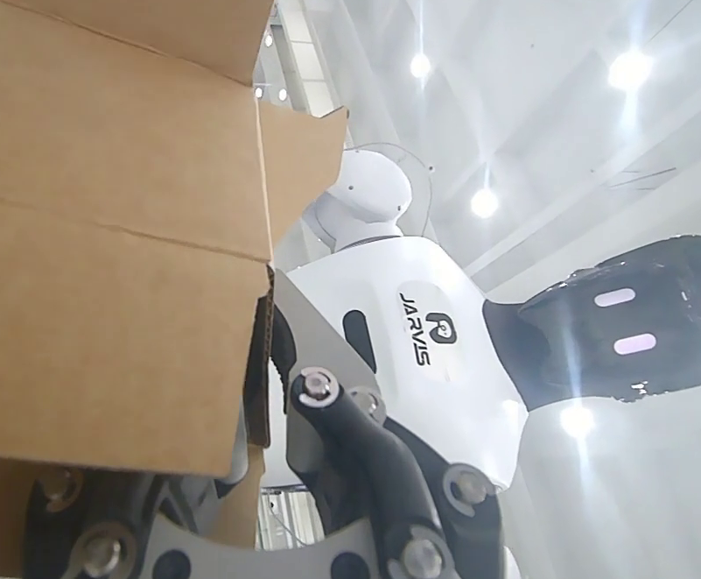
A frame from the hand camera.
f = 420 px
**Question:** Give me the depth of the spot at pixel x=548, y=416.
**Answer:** 15 feet, roughly.

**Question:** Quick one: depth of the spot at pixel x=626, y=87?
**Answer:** It's 13 feet away.

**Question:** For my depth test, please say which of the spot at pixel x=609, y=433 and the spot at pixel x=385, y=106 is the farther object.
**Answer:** Probably the spot at pixel x=385, y=106.

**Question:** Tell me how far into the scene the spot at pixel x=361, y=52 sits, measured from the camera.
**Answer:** It's roughly 19 feet from the lens.

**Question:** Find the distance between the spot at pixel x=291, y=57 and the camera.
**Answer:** I'd estimate 19 feet.

